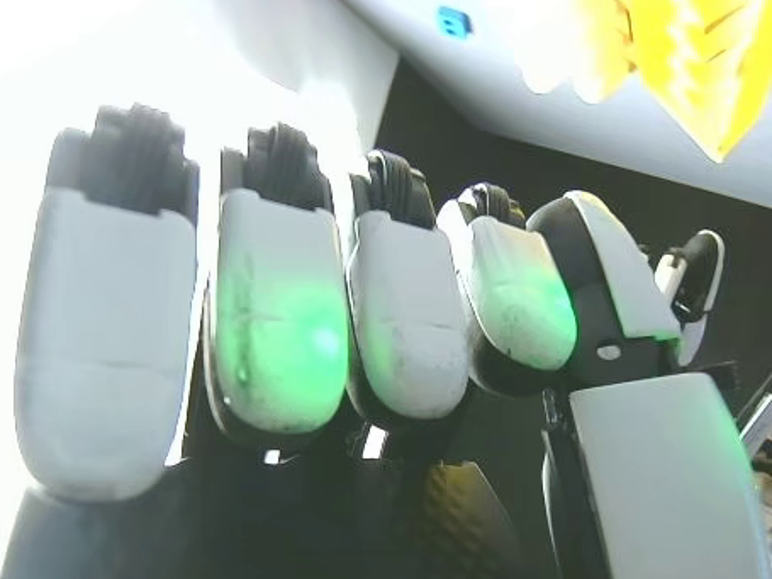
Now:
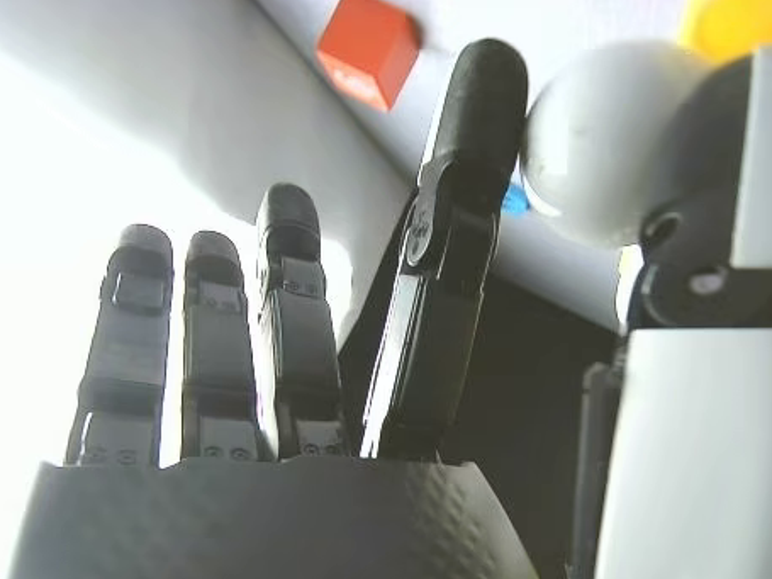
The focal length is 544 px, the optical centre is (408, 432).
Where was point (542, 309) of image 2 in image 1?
[532, 155]
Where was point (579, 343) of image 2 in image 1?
[569, 178]
